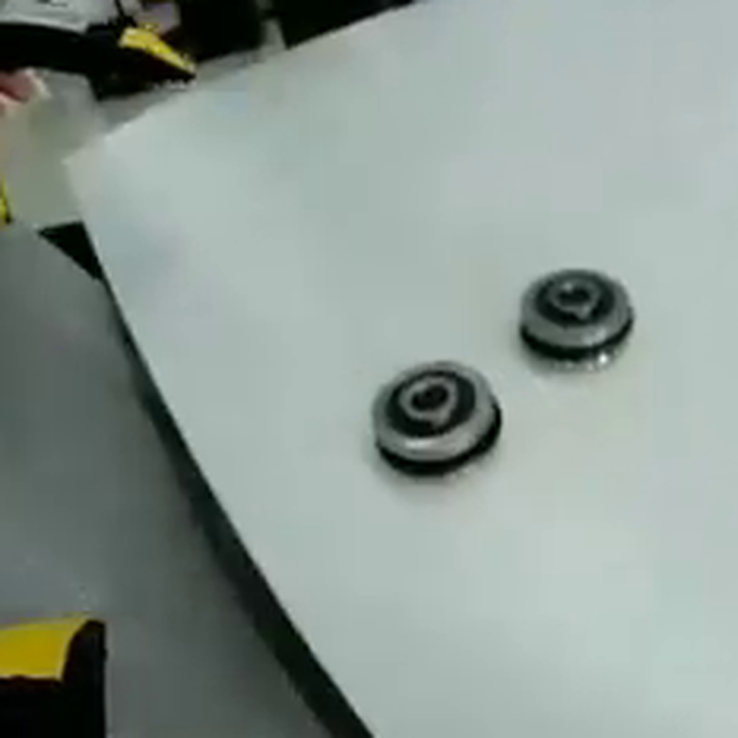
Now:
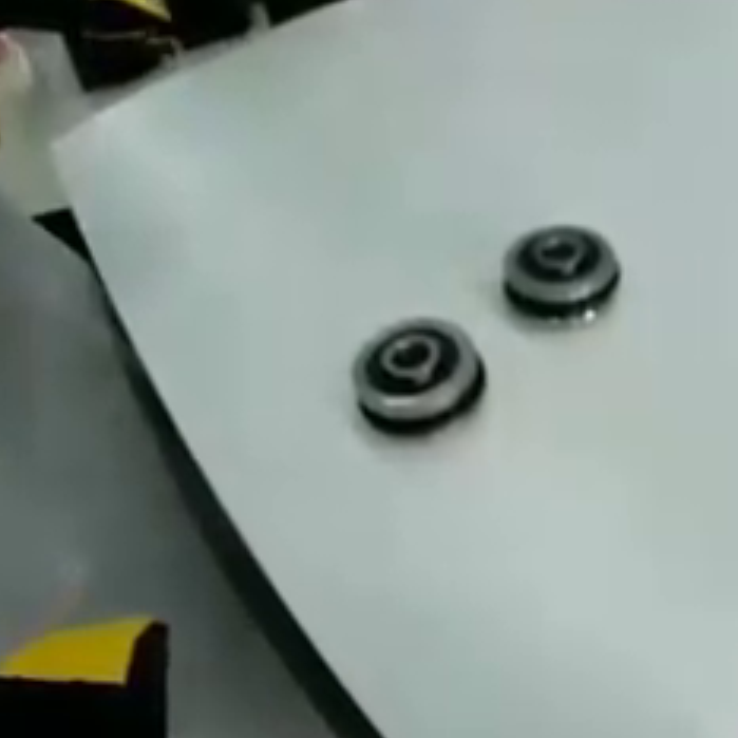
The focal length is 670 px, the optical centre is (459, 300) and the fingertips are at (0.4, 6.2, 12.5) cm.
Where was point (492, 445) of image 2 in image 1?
[509, 485]
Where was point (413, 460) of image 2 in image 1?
[431, 500]
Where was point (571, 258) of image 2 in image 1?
[587, 302]
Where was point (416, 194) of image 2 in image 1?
[431, 230]
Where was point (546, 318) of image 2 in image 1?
[561, 361]
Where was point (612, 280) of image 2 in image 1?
[627, 324]
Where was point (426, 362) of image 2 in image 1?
[444, 405]
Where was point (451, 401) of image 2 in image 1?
[469, 443]
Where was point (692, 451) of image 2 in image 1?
[705, 494]
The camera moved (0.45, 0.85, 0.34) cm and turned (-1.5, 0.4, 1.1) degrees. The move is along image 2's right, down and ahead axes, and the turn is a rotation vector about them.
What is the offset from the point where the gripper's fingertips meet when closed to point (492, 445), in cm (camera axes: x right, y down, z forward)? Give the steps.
Same point in image 1: (509, 485)
Lens distortion: too large to triangulate
Estimated depth ≈ 21.2 cm
Right of the camera = (x - centre x) * depth / focal length = (492 - 459) * 21.2 / 670 = 1.0 cm
Down from the camera = (y - centre y) * depth / focal length = (445 - 300) * 21.2 / 670 = 4.6 cm
From the fingertips = (right, down, depth) - fingertips = (1.0, 4.6, 21.2) - (0.4, 6.2, 12.5) = (0.6, -1.6, 8.7) cm
Between the fingers? no
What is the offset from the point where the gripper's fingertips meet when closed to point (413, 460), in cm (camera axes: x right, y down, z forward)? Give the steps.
Same point in image 1: (431, 500)
Lens distortion: too large to triangulate
Estimated depth ≈ 21.2 cm
Right of the camera = (x - centre x) * depth / focal length = (413 - 459) * 21.2 / 670 = -1.5 cm
Down from the camera = (y - centre y) * depth / focal length = (460 - 300) * 21.2 / 670 = 5.1 cm
From the fingertips = (right, down, depth) - fingertips = (-1.5, 5.1, 21.2) - (0.4, 6.2, 12.5) = (-1.9, -1.1, 8.7) cm
Between the fingers? no
